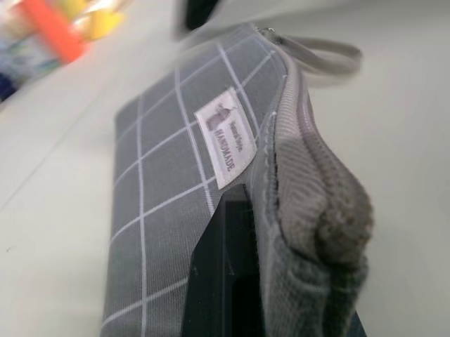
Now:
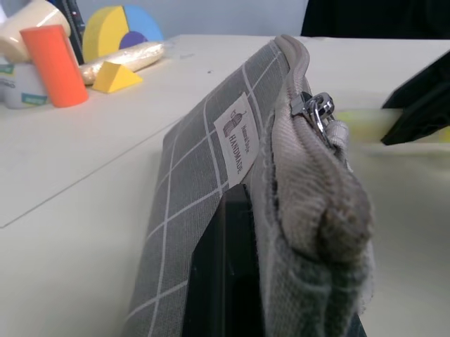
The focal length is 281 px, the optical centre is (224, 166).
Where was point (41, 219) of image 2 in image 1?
[103, 115]
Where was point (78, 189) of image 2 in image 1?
[118, 93]
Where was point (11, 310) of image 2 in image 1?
[112, 149]
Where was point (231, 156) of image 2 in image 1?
moved
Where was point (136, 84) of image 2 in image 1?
[127, 20]
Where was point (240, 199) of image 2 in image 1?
on the gripper
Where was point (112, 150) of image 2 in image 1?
[130, 65]
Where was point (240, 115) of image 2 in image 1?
moved
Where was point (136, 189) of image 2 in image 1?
[158, 75]
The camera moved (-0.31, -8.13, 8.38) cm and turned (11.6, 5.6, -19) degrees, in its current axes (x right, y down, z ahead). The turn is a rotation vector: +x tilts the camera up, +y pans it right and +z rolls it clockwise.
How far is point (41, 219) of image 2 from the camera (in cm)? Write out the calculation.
Same point in image 1: (103, 115)
Lens distortion: small
With the camera's turn undone = (103, 115) rotated by (-11.6, -5.6, 19) degrees = (88, 129)
Shift in y = 129 - 219 = -90 px
Pixels from centre = 129 - 166 = -37 px
Depth = (focal length × move down - pixels from centre × move ahead) / shift = (281 × (-8.13) - (-37) × 8.38) / (-90) = (-2284.53 - (-310.06)) / (-90) = -1974.47 / (-90) = 21.9 cm
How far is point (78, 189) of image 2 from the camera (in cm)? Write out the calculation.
Same point in image 1: (118, 93)
Lens distortion: small
With the camera's turn undone = (118, 93) rotated by (-11.6, -5.6, 19) degrees = (112, 114)
Shift in y = 114 - 189 = -75 px
Pixels from centre = 114 - 166 = -52 px
Depth = (focal length × move down - pixels from centre × move ahead) / shift = (281 × (-8.13) - (-52) × 8.38) / (-75) = (-2284.53 - (-435.76)) / (-75) = -1848.77 / (-75) = 24.7 cm
